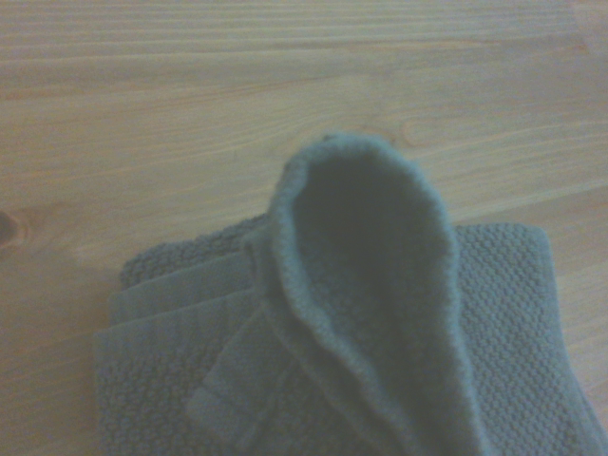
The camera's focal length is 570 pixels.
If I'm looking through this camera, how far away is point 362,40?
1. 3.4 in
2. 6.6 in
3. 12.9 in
3. 12.9 in
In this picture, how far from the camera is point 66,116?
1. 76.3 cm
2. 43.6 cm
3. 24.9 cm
3. 24.9 cm
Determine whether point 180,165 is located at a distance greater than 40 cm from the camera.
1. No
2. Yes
1. No
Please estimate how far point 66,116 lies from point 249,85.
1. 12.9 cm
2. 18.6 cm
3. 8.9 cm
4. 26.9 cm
3. 8.9 cm
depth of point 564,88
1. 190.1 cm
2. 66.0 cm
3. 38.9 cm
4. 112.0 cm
3. 38.9 cm
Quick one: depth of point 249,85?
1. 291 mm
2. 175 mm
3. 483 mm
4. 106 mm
1. 291 mm
